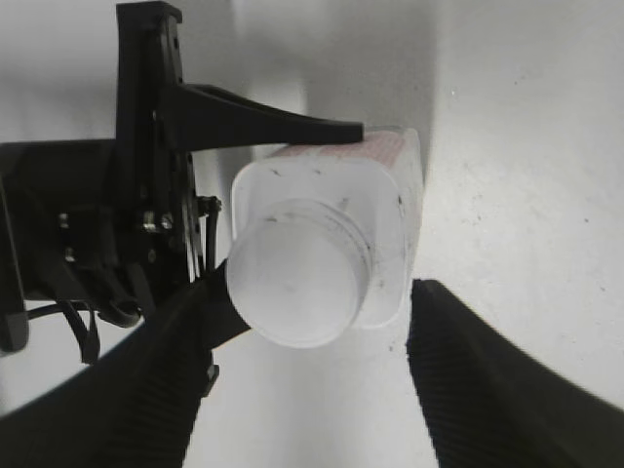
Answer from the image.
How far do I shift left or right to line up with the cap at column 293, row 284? 0.4 centimeters left
